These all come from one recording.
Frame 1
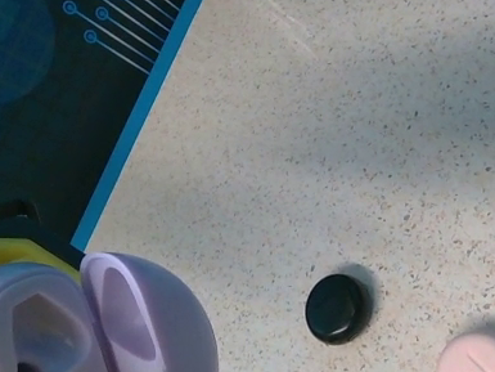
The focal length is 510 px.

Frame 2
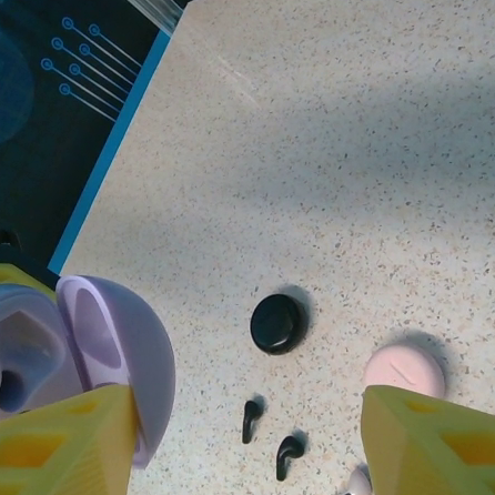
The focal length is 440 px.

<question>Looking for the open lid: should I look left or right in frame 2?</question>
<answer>left</answer>
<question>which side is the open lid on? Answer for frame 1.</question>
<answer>left</answer>
